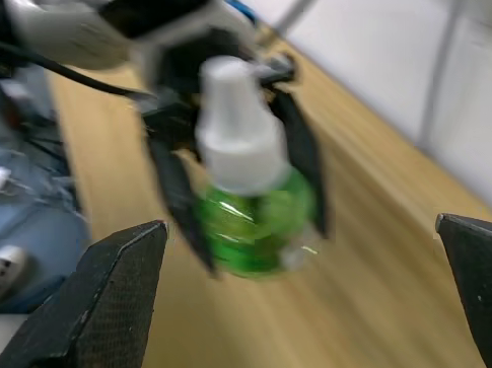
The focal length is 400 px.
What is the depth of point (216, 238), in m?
0.15
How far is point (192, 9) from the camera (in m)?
0.17
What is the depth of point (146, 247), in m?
0.09
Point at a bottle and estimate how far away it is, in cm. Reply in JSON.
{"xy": [258, 203], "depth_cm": 14.4}
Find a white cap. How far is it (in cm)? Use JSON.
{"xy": [240, 137], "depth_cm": 12.6}
